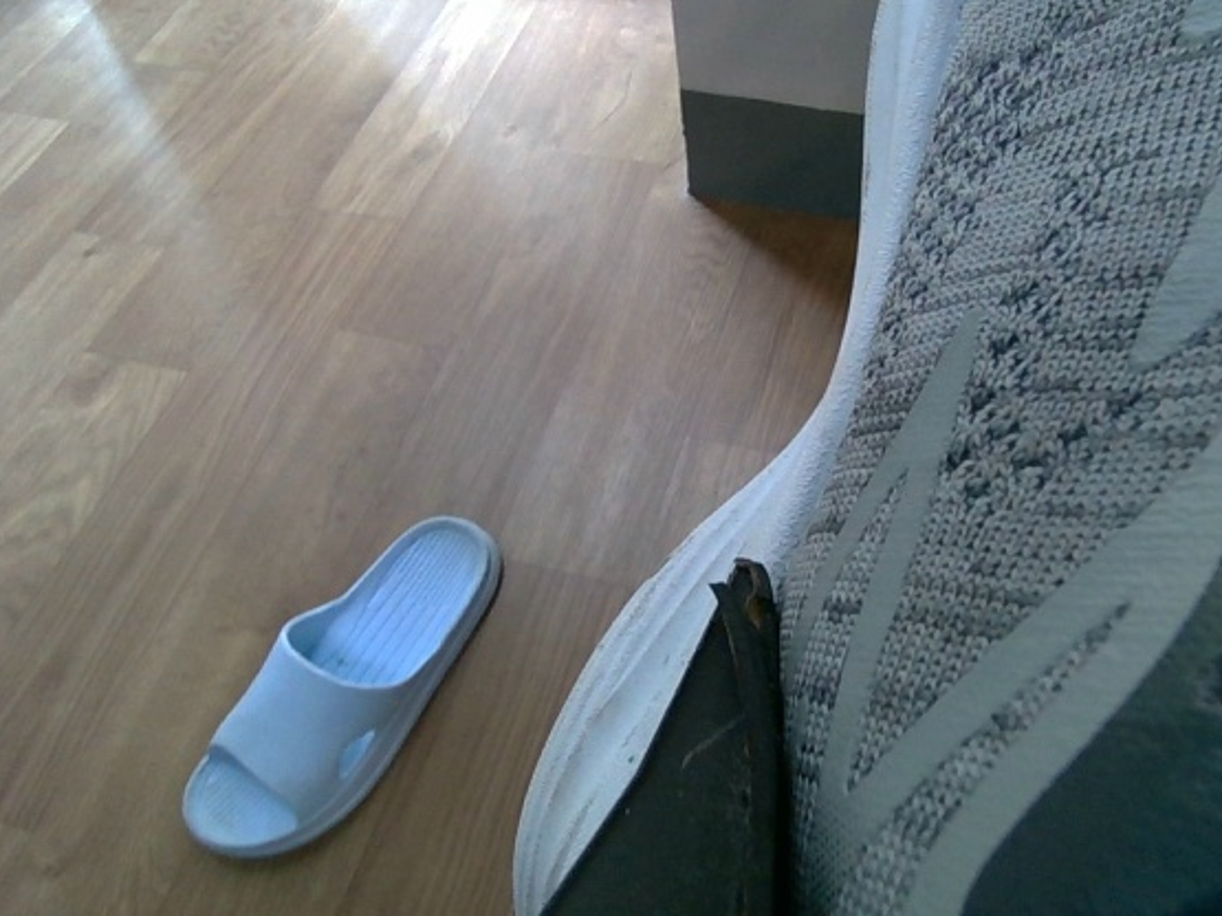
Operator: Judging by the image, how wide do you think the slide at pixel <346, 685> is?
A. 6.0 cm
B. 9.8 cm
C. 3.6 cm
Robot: B.
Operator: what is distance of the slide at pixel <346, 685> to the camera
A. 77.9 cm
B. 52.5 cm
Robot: B.
